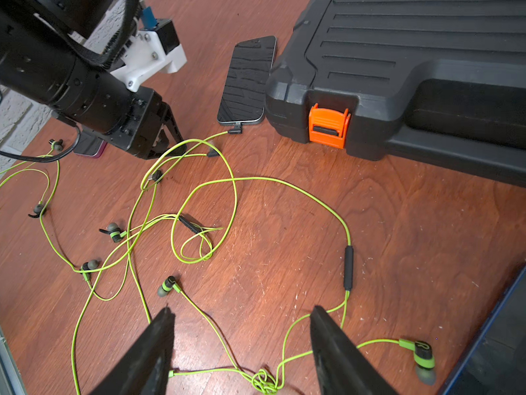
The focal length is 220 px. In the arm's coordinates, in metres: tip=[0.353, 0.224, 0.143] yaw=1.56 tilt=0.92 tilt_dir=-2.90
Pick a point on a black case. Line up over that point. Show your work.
Black case: at (447, 76)
Spot straight below the gripper: (287, 308)
Gap right in the image ~ 0.137 m
Gap up in the image ~ 0.146 m
Image right, in the arm's axes = (cos(yaw), sin(yaw)) = (cos(1.56), sin(1.56)) = (0.011, 1.000)
Image up, in the arm's axes = (-sin(yaw), cos(yaw)) = (-1.000, 0.011)
Move = gap right * image right + gap up * image up = 0.137 * (0.011, 1.000) + 0.146 * (-1.000, 0.011) = (-0.144, 0.139) m
Target = tip + move = (0.353, 0.224) + (-0.144, 0.139) = (0.209, 0.363) m
Length of the move = sqrt((-0.144)**2 + 0.139**2) = 0.200 m
Lined up already (within 0.02 m)? 0.200 >= 0.02, so no
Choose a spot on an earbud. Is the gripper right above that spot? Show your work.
Earbud: at (421, 347)
Spot straight below the gripper: (287, 308)
Gap right in the image ~ 0.096 m
Gap up in the image ~ -0.022 m
Image right, in the arm's axes = (cos(yaw), sin(yaw)) = (cos(1.56), sin(1.56)) = (0.011, 1.000)
Image up, in the arm's axes = (-sin(yaw), cos(yaw)) = (-1.000, 0.011)
Move = gap right * image right + gap up * image up = 0.096 * (0.011, 1.000) + (-0.022) * (-1.000, 0.011) = (0.023, 0.096) m
Target = tip + move = (0.353, 0.224) + (0.023, 0.096) = (0.376, 0.320) m
Length of the move = sqrt(0.023**2 + 0.096**2) = 0.099 m
Lined up (within 0.02 m)? 0.099 >= 0.02, so no
